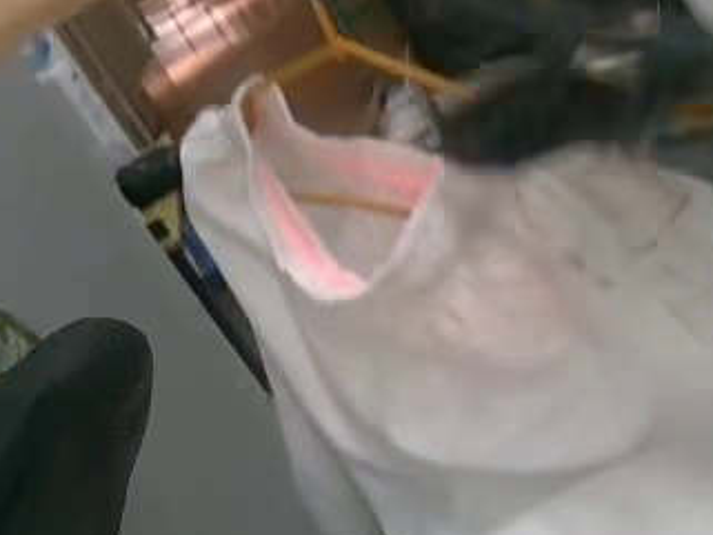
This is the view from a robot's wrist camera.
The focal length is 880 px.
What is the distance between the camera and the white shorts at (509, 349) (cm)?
39.2 cm
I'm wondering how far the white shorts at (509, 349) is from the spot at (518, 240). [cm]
4.9 cm
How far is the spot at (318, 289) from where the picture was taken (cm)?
38.4 cm
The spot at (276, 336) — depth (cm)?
41.1 cm
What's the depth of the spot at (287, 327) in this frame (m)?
0.408 m
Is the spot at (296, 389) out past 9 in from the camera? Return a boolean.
true
